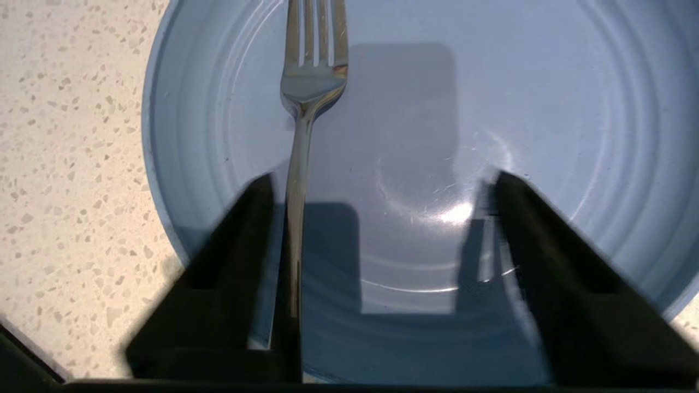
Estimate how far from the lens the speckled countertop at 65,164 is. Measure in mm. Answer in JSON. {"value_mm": 148}
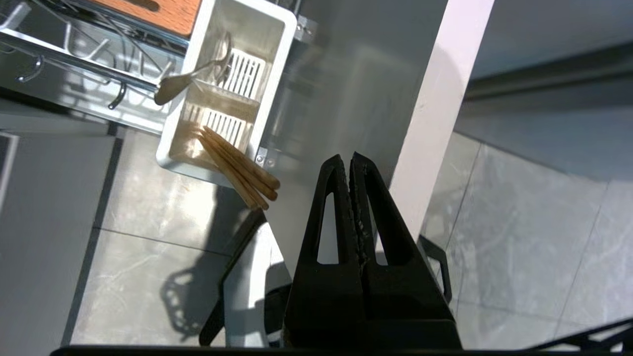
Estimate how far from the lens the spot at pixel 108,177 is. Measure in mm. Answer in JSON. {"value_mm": 748}
